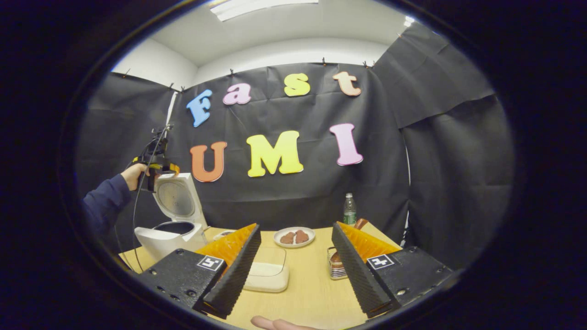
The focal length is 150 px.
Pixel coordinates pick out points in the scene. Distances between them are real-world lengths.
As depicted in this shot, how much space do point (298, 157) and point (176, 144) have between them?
3.063 ft

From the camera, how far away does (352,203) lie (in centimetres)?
63.0

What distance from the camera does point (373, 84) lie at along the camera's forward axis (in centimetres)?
87.9

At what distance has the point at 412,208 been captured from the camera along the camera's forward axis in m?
0.729

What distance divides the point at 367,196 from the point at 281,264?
0.673 metres

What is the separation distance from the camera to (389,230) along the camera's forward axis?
78.6 cm

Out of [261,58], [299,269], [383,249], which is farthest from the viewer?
[261,58]

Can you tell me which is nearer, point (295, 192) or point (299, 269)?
point (299, 269)

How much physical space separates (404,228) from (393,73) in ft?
4.336

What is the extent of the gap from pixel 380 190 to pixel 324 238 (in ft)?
1.639

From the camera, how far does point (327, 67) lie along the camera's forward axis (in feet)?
3.186

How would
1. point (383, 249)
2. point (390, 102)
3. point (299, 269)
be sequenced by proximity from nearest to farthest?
point (383, 249)
point (299, 269)
point (390, 102)

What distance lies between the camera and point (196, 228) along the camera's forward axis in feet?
1.430

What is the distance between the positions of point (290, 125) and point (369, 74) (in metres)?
0.885

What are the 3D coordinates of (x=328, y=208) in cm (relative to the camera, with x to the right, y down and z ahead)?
(20.5, 28.0, 85.0)

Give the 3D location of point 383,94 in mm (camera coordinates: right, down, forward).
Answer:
(693, -651, 859)

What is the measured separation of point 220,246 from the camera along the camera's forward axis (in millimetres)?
91

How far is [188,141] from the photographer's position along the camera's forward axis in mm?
870

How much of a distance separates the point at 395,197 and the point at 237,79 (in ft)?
5.132

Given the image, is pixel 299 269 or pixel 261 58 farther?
pixel 261 58

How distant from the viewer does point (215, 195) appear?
0.863 m

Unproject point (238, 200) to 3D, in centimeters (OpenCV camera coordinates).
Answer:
(-36.3, 24.3, 87.7)

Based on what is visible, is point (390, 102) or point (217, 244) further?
point (390, 102)
